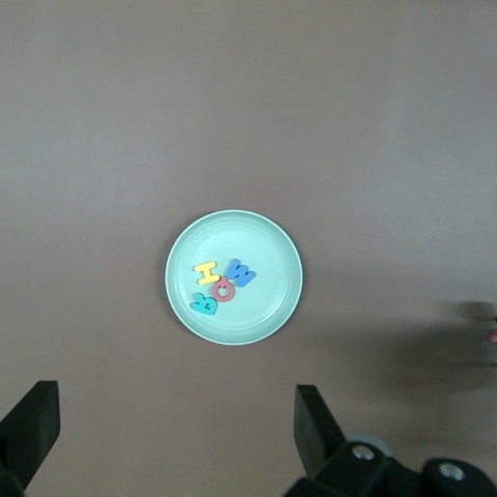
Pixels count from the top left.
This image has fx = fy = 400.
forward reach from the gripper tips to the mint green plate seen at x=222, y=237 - 0.443 m
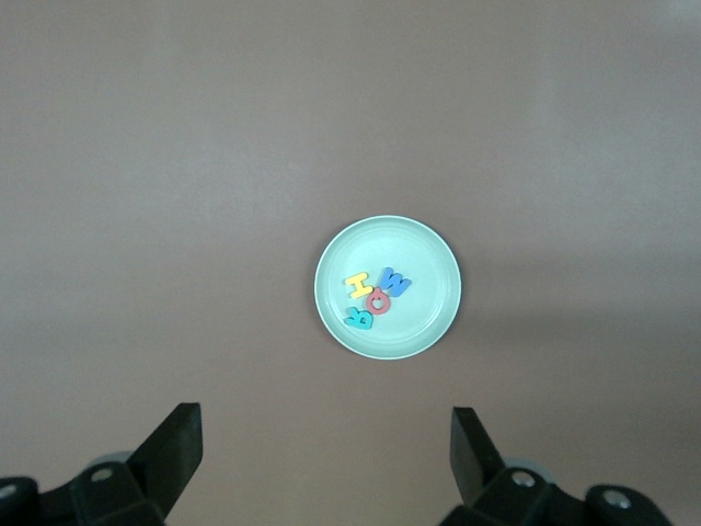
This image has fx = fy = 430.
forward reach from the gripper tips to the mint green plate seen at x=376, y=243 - 0.437 m
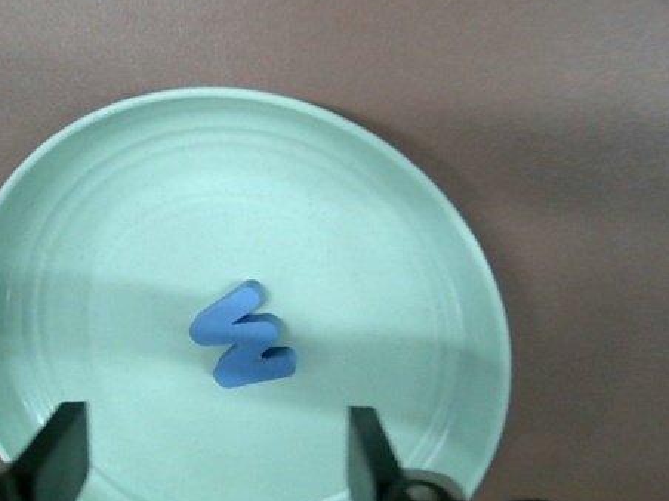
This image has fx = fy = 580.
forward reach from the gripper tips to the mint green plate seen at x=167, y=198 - 0.058 m
